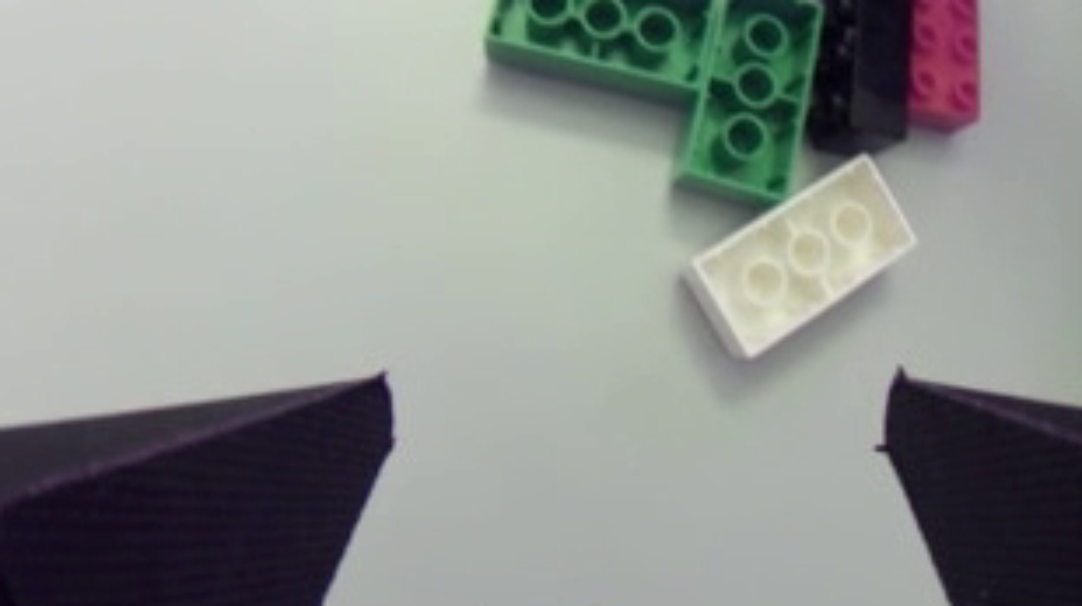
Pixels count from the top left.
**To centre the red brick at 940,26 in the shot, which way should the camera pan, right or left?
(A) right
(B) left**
A

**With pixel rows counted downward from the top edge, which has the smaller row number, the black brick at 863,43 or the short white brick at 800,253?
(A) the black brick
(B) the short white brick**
A

